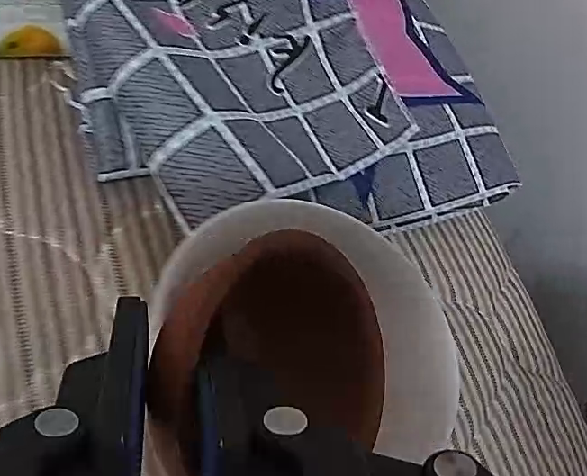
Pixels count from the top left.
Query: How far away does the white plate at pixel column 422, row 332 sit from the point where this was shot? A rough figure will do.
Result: Roughly 22cm from the viewpoint.
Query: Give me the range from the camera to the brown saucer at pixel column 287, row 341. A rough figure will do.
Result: Roughly 15cm.
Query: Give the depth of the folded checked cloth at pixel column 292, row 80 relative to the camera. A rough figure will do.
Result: 30cm from the camera.
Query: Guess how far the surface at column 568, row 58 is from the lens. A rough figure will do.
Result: Maybe 42cm.
